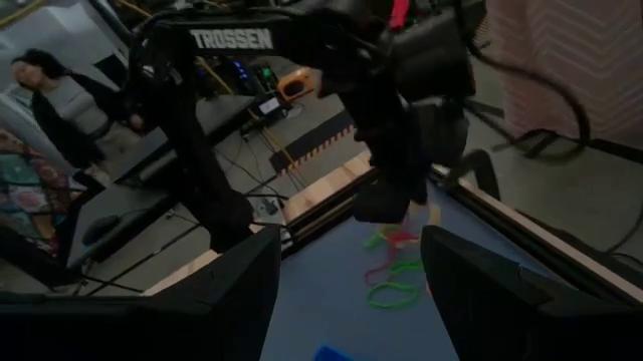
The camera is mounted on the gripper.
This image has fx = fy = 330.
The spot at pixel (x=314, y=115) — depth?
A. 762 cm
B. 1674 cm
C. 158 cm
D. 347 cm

D

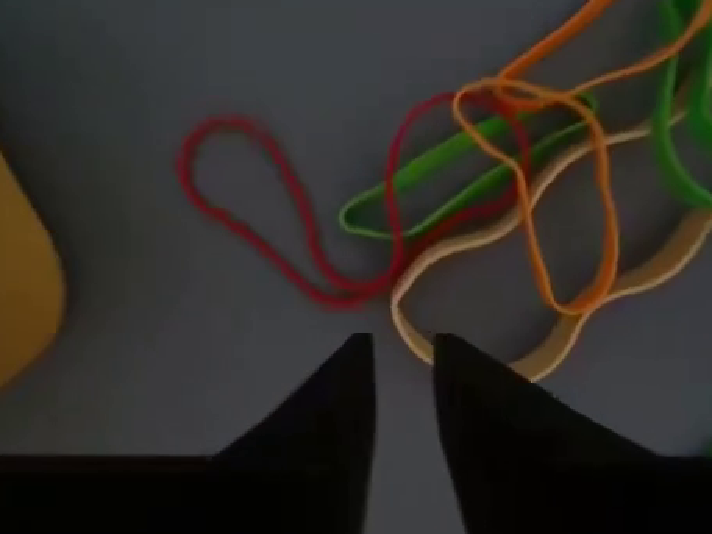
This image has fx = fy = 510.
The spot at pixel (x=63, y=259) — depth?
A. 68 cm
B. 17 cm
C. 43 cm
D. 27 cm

B

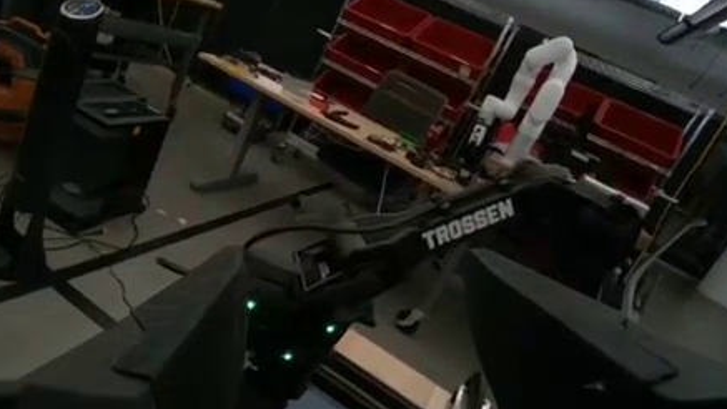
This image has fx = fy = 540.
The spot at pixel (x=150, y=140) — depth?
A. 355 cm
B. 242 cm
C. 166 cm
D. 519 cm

B

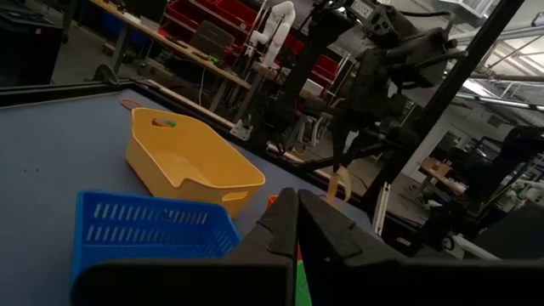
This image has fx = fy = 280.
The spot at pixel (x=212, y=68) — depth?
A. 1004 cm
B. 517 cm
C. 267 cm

C

